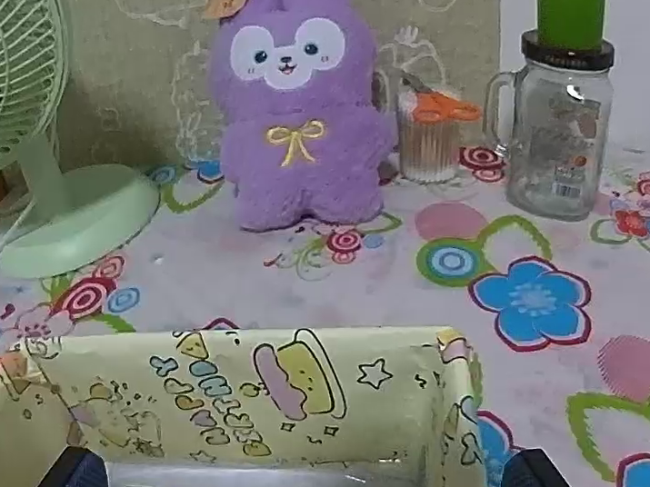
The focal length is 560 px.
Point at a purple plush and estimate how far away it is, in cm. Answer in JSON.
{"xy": [305, 143], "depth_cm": 40.6}
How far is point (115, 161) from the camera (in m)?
0.58
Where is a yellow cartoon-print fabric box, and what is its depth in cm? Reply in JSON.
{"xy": [375, 393], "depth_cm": 22.3}
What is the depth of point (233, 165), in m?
0.43
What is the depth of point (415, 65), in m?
0.48
